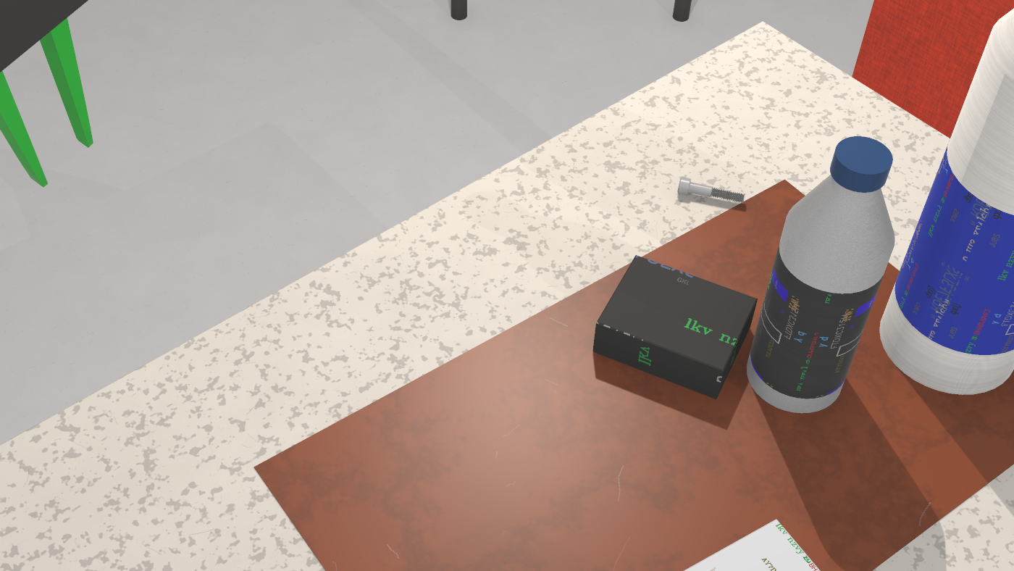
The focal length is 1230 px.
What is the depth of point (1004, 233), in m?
0.679
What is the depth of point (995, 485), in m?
0.736
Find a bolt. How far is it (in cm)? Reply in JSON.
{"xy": [707, 190], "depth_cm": 88.8}
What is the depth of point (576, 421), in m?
0.760
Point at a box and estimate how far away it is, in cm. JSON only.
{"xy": [674, 326], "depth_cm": 77.4}
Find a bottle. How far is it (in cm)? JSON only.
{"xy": [824, 282], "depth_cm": 68.1}
